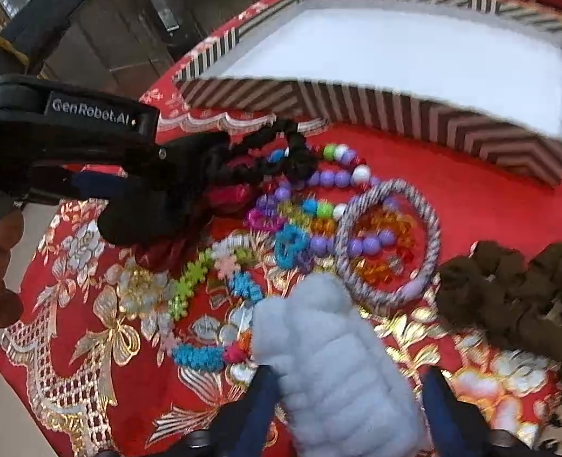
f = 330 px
the spot at x=555, y=247 depth: 0.11 metres
the brown scrunchie at x=528, y=295 camera depth: 0.10 metres
point-to-point distance the brown scrunchie at x=528, y=295–the fluffy pale blue scrunchie at x=333, y=382: 0.09 metres
camera range to the fluffy pale blue scrunchie at x=333, y=382: 0.10 metres
farther of the spot at x=205, y=240 and the spot at x=304, y=119: the spot at x=304, y=119
estimated depth of the spot at x=181, y=117: 0.31 metres
d(the spot at x=310, y=333, the white floor at x=403, y=54): 0.26 metres
measured distance the spot at x=205, y=240 to the spot at x=304, y=119: 0.11 metres
